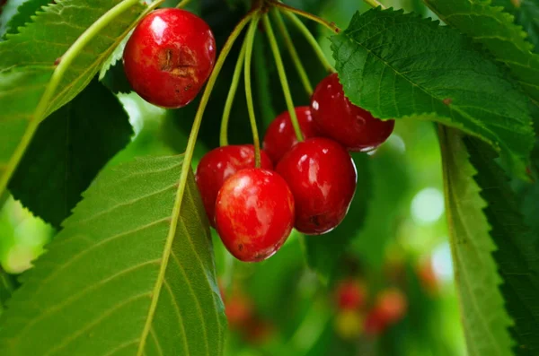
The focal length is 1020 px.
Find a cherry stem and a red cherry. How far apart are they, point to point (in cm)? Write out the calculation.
Cherry stem: pixel (249, 90), depth ≈ 24.1 cm
Red cherry: pixel (170, 56), depth ≈ 22.0 cm
Gap across the image ≈ 1.7 cm
Depth gap = 24.1 − 22.0 = 2.1 cm
Distance = √(gap across the image² + depth gap²) = √(1.7² + 2.1²) = 2.7 cm
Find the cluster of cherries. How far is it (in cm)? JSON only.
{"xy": [285, 159], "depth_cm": 23.7}
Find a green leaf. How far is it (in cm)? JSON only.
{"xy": [430, 80], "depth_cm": 21.2}
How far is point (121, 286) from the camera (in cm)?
21.0
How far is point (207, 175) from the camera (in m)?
0.237
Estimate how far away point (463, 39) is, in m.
0.220
